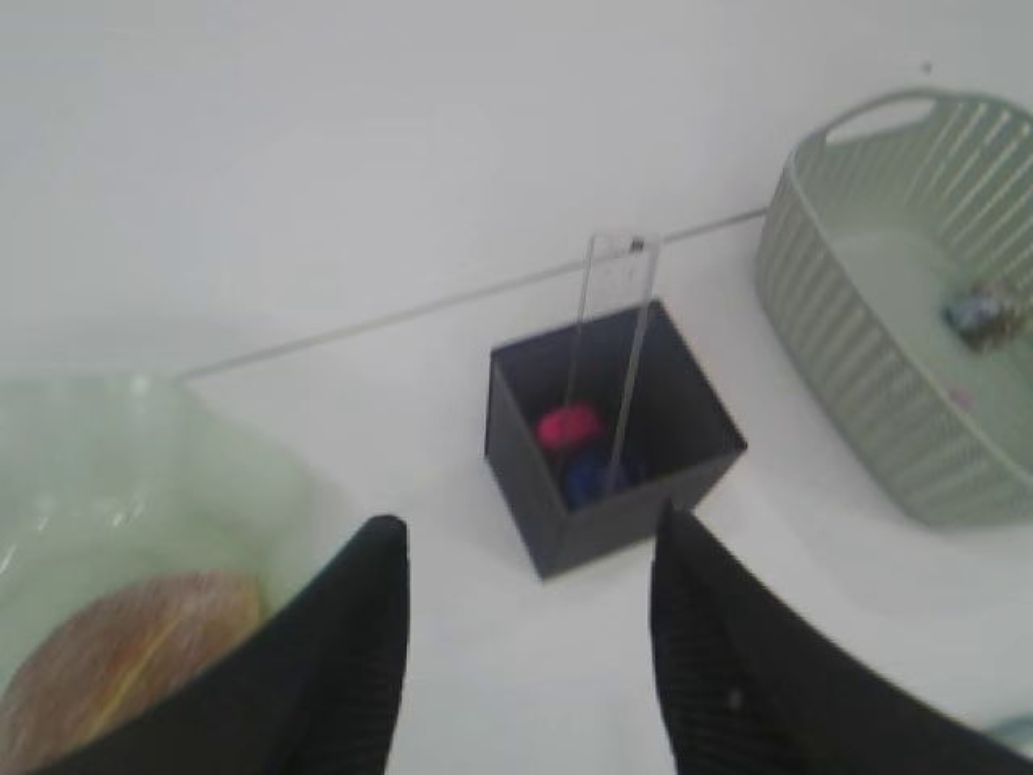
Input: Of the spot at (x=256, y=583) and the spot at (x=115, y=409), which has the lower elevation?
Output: The spot at (x=256, y=583)
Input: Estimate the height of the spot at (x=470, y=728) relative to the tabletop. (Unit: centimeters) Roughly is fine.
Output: 0 centimeters
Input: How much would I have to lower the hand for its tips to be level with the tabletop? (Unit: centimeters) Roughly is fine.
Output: 24 centimeters
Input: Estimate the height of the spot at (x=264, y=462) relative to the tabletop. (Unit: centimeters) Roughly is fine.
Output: 5 centimeters
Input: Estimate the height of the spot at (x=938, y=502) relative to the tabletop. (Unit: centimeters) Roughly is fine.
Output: 4 centimeters
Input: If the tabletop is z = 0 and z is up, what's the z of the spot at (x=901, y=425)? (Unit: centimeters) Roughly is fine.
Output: 6 centimeters
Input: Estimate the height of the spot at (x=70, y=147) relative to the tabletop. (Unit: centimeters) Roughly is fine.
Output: 0 centimeters
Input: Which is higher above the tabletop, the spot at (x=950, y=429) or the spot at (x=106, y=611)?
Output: The spot at (x=950, y=429)
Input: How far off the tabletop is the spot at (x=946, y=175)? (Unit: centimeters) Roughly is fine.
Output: 4 centimeters
